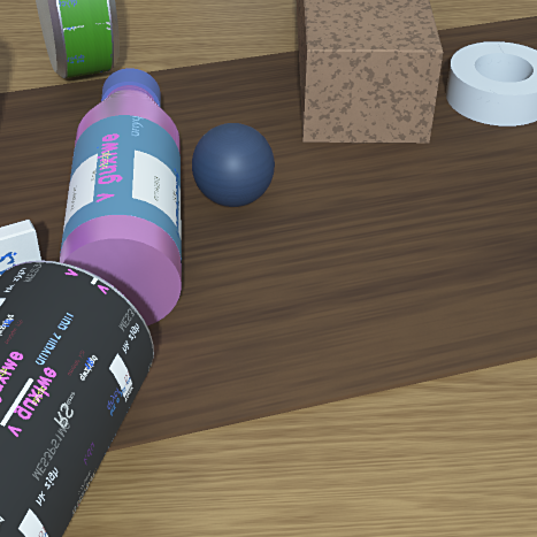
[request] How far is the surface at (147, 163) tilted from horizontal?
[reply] 29 degrees
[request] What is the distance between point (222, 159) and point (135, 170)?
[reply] 5.1cm
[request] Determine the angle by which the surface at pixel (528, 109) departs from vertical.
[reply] 0 degrees
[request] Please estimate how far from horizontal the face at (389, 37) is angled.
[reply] 0 degrees
